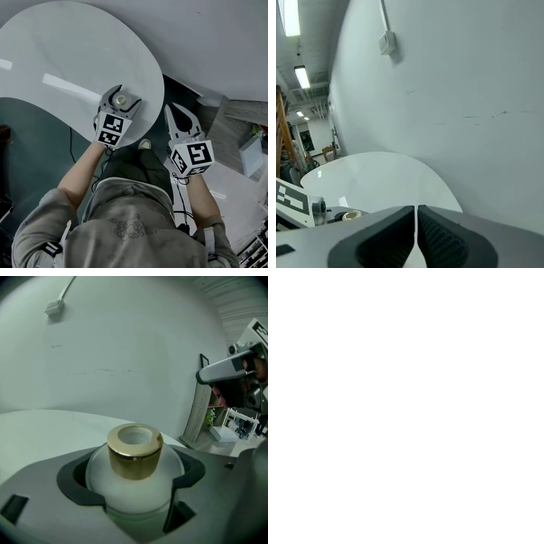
- Tell me by how much the point at 289,105 is farther from the camera than the point at 375,141.
A. 1161 millimetres
B. 2547 millimetres
- B
- The point at 417,62 or the point at 467,165: which one is nearer the camera?
A. the point at 417,62
B. the point at 467,165
- B
- How far is the point at 417,62 to the point at 289,105?
A. 3120 millimetres
B. 8749 millimetres
C. 5225 millimetres
D. 14652 millimetres
- C
- the point at 394,111 vs the point at 446,139, which is further away
A. the point at 394,111
B. the point at 446,139
- A
